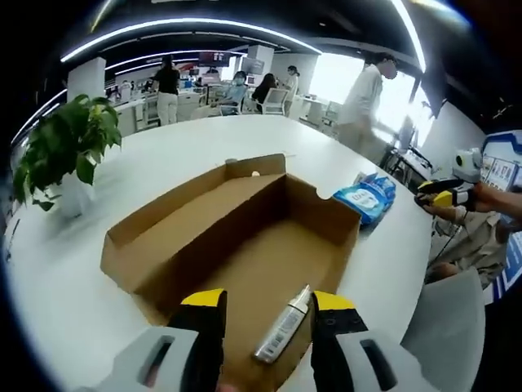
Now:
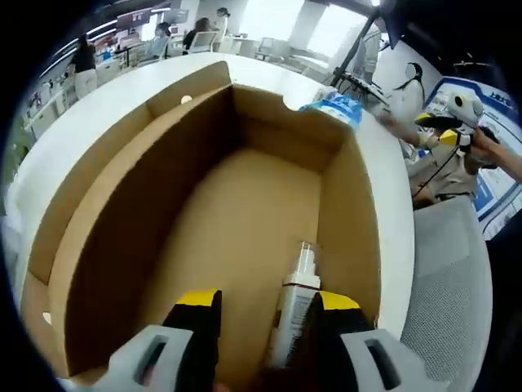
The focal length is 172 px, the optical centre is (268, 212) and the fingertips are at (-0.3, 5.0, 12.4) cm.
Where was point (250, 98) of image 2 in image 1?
[296, 186]
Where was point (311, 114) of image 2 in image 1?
[334, 203]
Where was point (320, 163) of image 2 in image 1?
[338, 237]
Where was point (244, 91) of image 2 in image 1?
[292, 181]
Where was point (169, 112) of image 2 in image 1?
[241, 179]
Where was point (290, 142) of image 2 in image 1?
[319, 220]
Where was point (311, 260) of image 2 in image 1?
[307, 296]
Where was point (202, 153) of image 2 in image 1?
[259, 218]
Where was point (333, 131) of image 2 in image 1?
[347, 215]
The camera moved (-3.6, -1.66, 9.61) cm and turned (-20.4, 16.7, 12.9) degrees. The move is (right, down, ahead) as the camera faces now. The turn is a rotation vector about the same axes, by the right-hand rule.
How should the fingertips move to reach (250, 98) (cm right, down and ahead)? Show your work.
Match in image 1: (296, 186)
Lens distortion: too large to triangulate
Depth by eye ≈ 16.2 cm
Right of the camera ≈ -2.0 cm
Down from the camera ≈ -12.8 cm
From the fingertips = (right, down, depth) - fingertips = (-2.0, -12.8, 16.2) - (-0.3, 5.0, 12.4) = (-1.7, -17.8, 3.8) cm
Between the fingers? no
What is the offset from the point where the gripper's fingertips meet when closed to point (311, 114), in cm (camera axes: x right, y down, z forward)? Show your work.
Match in image 1: (334, 203)
Lens distortion: too large to triangulate
Depth by eye ≈ 16.7 cm
Right of the camera ≈ 4.9 cm
Down from the camera ≈ -11.0 cm
From the fingertips = (right, down, depth) - fingertips = (4.9, -11.0, 16.7) - (-0.3, 5.0, 12.4) = (5.2, -16.0, 4.3) cm
Between the fingers? no
